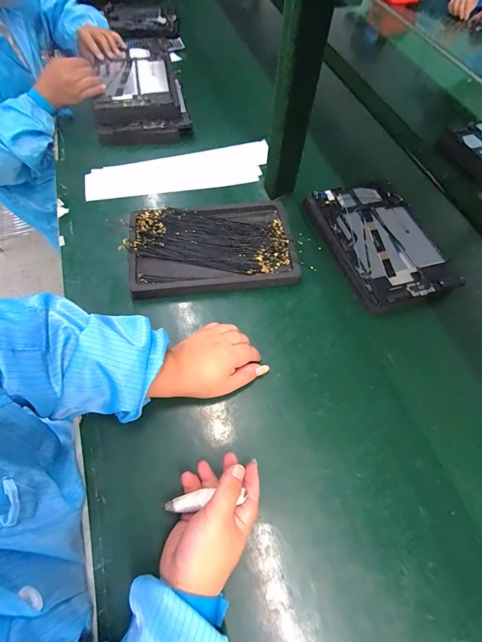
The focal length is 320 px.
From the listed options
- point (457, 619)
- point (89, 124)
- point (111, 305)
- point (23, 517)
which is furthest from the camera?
point (89, 124)

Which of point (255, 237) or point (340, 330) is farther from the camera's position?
point (255, 237)

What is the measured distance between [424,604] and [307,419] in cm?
19.8

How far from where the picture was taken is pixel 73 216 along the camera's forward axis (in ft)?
1.725

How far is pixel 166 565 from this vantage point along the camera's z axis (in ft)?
0.902

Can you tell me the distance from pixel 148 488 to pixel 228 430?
0.347 ft

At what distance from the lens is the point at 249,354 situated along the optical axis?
1.284ft

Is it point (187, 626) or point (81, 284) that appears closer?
point (187, 626)

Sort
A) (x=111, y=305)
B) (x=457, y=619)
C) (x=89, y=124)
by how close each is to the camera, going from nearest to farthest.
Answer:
(x=457, y=619) → (x=111, y=305) → (x=89, y=124)

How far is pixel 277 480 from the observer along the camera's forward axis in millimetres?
355

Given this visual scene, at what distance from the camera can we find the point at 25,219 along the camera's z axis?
86.2 cm

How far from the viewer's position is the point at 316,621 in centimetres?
29.7

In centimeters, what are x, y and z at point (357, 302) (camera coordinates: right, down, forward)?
(17.1, -2.8, 46.7)

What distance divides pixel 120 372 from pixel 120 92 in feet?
1.888

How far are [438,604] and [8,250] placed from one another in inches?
67.44

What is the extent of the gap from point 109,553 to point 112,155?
622mm

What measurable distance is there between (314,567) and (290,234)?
422mm

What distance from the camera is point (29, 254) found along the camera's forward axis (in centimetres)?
138.2

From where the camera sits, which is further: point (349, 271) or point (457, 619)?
point (349, 271)

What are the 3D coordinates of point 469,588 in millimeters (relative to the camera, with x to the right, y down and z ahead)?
(227, 265, 314)

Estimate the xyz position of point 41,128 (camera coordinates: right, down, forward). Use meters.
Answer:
(-0.377, -0.364, 0.599)

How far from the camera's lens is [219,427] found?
376mm

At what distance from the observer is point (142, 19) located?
2.675 ft
